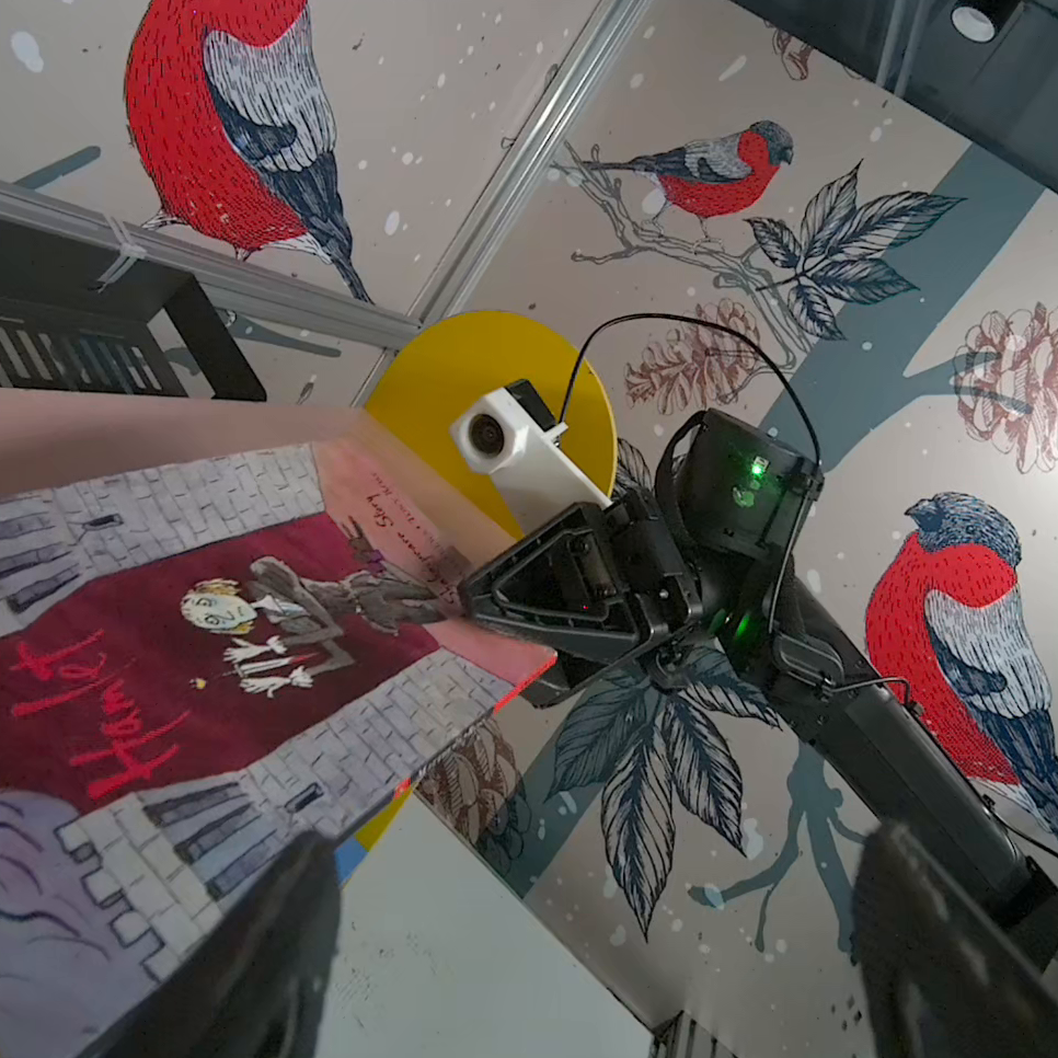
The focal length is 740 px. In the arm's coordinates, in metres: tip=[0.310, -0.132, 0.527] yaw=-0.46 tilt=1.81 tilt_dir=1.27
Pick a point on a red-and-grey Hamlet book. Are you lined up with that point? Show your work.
Red-and-grey Hamlet book: at (90, 703)
Where the gripper would land if lowered straight down: below the image
Offset right in the image ≈ -0.092 m
Offset up in the image ≈ 0.104 m
Image right, in the arm's axes = (cos(yaw), sin(yaw)) = (cos(-0.46), sin(-0.46)) = (0.896, -0.444)
Image up, in the arm's axes = (-sin(yaw), cos(yaw)) = (0.444, 0.896)
Move = offset right × image right + offset up × image up = -0.092 × (0.896, -0.444) + 0.104 × (0.444, 0.896) = (-0.036, 0.134) m
Target = tip + move = (0.310, -0.132) + (-0.036, 0.134) = (0.274, 0.002) m
Distance to move = √((-0.036)² + 0.134²) = 0.139 m
Lined up (within 0.02 m)? 0.139 ≥ 0.02, so no
